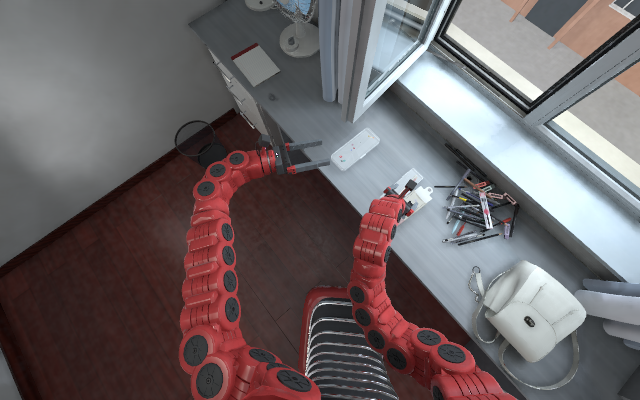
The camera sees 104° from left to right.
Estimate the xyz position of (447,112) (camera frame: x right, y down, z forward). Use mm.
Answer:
(493, -339, 970)

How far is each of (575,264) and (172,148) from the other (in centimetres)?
228.7

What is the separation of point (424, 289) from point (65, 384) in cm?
225.6

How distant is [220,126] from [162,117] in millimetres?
442

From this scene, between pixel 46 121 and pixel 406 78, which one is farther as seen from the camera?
pixel 46 121

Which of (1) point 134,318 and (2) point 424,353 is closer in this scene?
(2) point 424,353

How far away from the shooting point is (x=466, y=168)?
101.7cm

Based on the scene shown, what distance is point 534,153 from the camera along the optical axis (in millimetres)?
915

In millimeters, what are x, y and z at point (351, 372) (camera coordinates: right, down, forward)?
(116, 635, 923)

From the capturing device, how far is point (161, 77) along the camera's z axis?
1389mm

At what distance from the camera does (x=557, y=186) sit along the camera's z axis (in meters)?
0.879

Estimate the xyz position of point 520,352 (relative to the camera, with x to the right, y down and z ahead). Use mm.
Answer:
(645, 490, 805)

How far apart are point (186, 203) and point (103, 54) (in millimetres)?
949

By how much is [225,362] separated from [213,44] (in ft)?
4.469

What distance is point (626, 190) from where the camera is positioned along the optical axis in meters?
0.821

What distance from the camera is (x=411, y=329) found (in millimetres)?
619

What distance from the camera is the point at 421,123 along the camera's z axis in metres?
1.087

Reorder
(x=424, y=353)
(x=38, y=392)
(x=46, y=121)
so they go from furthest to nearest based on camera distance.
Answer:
(x=38, y=392), (x=46, y=121), (x=424, y=353)

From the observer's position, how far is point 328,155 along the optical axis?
105.4 cm

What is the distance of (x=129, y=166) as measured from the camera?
169.5 centimetres

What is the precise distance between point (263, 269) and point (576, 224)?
1.528 m

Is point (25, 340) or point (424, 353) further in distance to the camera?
point (25, 340)

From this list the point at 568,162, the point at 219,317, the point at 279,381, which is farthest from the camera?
the point at 568,162
